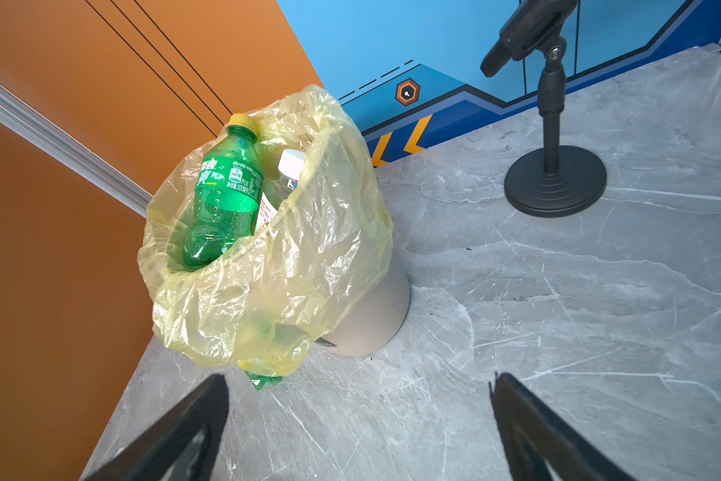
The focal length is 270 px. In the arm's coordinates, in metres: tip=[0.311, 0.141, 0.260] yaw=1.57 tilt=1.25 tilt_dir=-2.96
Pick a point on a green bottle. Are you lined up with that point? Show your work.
Green bottle: at (228, 189)
Where the gripper would land if lowered straight down: (481, 452)
Offset right in the picture ≈ -0.137 m
Offset up in the picture ≈ 0.179 m
Picture right, in the arm's axes = (cos(yaw), sin(yaw)) = (cos(1.57), sin(1.57)) = (0.001, 1.000)
Picture up, in the arm's axes = (-sin(yaw), cos(yaw)) = (-1.000, 0.001)
Move = offset right × picture right + offset up × picture up = -0.137 × (0.001, 1.000) + 0.179 × (-1.000, 0.001) = (-0.179, -0.137) m
New position = tip + move = (0.311, 0.141) + (-0.179, -0.137) = (0.132, 0.004) m
Length of the move = √((-0.179)² + (-0.137)²) = 0.225 m
Lined up (within 0.02 m)? 0.225 ≥ 0.02, so no
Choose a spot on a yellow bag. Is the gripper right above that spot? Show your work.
Yellow bag: at (246, 311)
Where the gripper would land if lowered straight down: (481, 452)
Offset right in the picture ≈ -0.096 m
Offset up in the picture ≈ 0.061 m
Picture right, in the arm's axes = (cos(yaw), sin(yaw)) = (cos(1.57), sin(1.57)) = (0.001, 1.000)
Picture up, in the arm's axes = (-sin(yaw), cos(yaw)) = (-1.000, 0.001)
Move = offset right × picture right + offset up × picture up = -0.096 × (0.001, 1.000) + 0.061 × (-1.000, 0.001) = (-0.061, -0.096) m
New position = tip + move = (0.311, 0.141) + (-0.061, -0.096) = (0.250, 0.045) m
Length of the move = √((-0.061)² + (-0.096)²) = 0.114 m
Lined up (within 0.02 m)? 0.114 ≥ 0.02, so no
